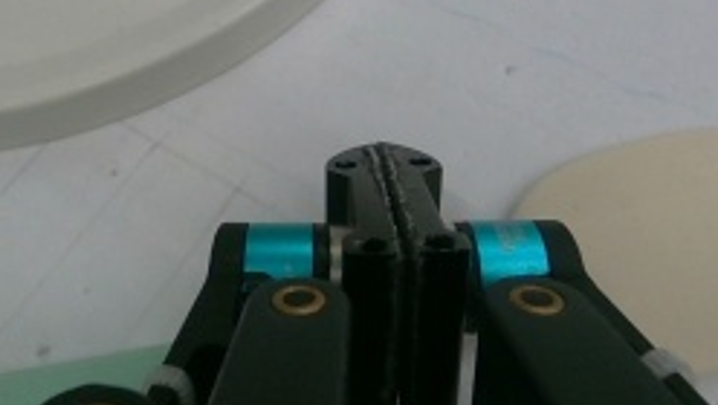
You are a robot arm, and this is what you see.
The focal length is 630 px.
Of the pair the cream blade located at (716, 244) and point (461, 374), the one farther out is the cream blade located at (716, 244).
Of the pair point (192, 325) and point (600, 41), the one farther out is point (600, 41).
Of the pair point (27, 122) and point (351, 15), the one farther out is point (351, 15).
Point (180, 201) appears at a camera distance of 5 inches.
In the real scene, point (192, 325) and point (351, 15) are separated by 3 inches, point to point.
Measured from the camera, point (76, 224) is 5 inches away.
